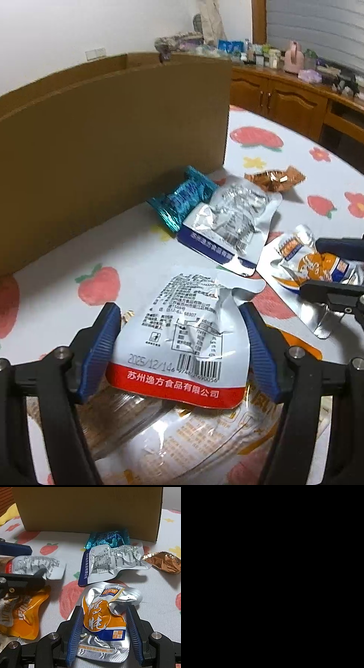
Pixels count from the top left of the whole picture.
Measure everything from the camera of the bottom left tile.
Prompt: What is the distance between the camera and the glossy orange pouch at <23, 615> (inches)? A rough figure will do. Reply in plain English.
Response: The depth of the glossy orange pouch at <23, 615> is 5 inches.

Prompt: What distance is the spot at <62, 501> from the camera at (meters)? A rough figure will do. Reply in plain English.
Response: The spot at <62, 501> sits 0.21 meters from the camera.

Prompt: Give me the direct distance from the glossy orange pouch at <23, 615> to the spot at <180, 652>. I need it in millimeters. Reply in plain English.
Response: The estimated distance from the spot at <180, 652> to the glossy orange pouch at <23, 615> is 136 millimeters.

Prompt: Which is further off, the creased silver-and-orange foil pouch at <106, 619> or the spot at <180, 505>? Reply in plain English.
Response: In this photo, of the creased silver-and-orange foil pouch at <106, 619> and the spot at <180, 505>, the more distant one is the spot at <180, 505>.

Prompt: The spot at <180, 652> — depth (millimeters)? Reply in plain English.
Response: The estimated depth of the spot at <180, 652> from the camera is 59 millimeters.

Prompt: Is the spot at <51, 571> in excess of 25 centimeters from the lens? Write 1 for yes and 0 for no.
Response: 0

